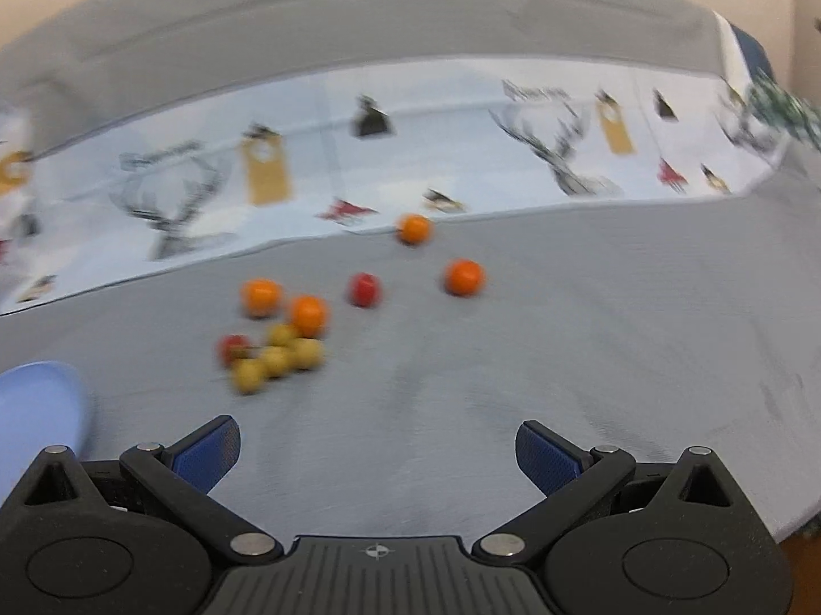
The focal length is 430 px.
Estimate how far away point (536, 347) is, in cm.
34.1
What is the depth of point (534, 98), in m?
0.60
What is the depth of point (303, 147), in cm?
58.0
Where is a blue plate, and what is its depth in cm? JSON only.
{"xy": [31, 407], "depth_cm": 29.7}
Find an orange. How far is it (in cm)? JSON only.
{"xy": [308, 315], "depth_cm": 36.4}
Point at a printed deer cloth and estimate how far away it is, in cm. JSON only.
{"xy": [321, 154], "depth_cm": 58.8}
